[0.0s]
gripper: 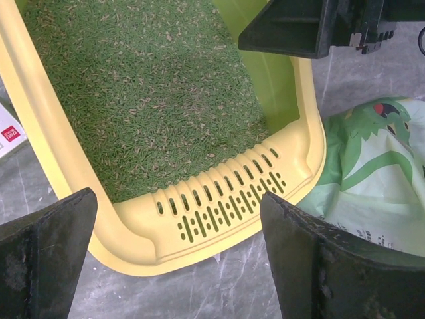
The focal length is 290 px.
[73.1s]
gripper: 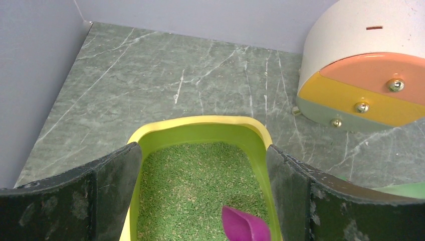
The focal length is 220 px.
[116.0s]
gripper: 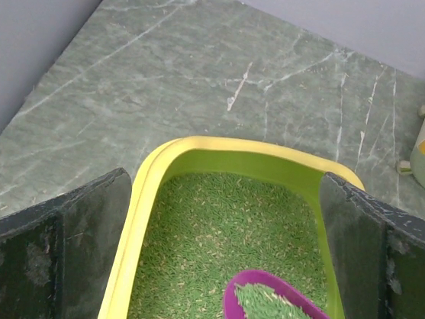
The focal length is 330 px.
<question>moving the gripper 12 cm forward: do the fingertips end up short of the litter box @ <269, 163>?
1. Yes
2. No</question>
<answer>1.</answer>
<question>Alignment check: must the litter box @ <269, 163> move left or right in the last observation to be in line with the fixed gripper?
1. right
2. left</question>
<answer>2.</answer>
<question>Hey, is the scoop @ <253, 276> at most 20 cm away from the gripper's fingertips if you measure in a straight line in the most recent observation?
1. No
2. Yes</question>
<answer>2.</answer>
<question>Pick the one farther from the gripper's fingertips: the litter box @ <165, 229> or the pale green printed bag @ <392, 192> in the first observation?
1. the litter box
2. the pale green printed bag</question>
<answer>2.</answer>
